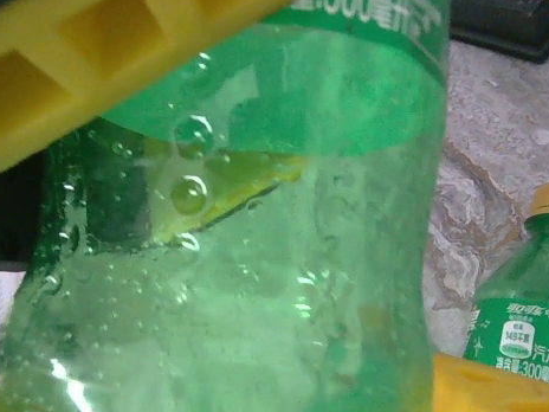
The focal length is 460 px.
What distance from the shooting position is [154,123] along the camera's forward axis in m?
0.063

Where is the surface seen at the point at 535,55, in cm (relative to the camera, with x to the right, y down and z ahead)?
(15.8, -9.2, 29.3)

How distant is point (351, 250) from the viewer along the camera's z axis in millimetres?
67

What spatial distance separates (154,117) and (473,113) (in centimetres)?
28.5

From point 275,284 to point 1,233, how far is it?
2.15 inches

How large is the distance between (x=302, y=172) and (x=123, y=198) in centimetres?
2.5

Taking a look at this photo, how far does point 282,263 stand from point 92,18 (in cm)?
3.8

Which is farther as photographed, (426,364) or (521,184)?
(521,184)

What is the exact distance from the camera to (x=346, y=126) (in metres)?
0.066

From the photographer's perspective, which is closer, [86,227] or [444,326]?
[86,227]

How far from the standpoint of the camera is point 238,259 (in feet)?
0.204

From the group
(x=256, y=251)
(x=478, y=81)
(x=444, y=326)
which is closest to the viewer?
(x=256, y=251)

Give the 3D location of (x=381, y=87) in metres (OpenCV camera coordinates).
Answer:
(0.015, -0.017, 0.067)

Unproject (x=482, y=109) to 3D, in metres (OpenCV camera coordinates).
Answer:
(0.131, -0.061, 0.303)

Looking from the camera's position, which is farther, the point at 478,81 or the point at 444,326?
the point at 478,81

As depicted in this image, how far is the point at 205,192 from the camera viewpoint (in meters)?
0.063

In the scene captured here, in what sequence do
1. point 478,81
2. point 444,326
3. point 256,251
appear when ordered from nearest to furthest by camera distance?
point 256,251
point 444,326
point 478,81

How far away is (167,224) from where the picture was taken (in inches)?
2.46

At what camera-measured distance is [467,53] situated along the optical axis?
32.8cm

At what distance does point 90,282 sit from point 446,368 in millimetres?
63

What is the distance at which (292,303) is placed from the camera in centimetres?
6.2

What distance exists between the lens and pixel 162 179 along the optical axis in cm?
6.3
